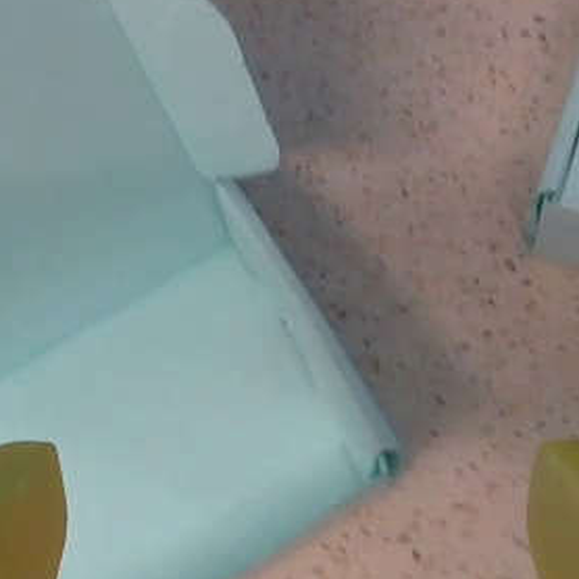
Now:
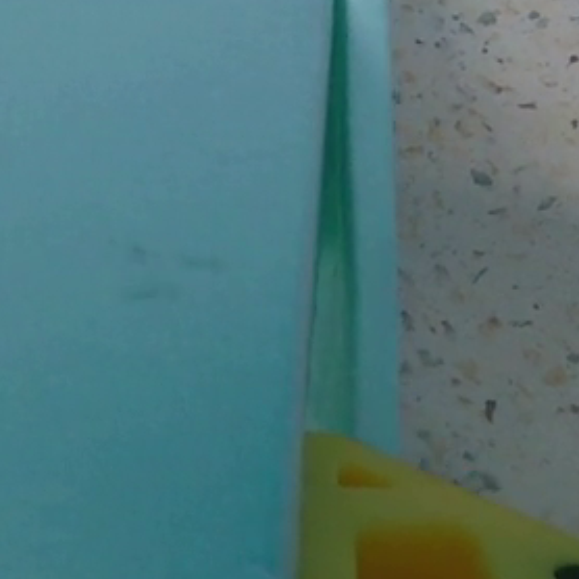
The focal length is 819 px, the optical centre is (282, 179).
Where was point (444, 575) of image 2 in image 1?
on the gripper
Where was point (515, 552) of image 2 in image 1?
on the gripper
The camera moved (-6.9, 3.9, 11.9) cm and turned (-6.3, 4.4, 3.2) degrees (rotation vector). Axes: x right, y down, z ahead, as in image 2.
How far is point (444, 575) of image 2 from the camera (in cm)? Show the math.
Same point in image 1: it moves with the camera, so can't triangulate
Depth ≈ 7.1 cm
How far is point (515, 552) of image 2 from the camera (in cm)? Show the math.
Same point in image 1: it moves with the camera, so can't triangulate
Depth ≈ 6.7 cm
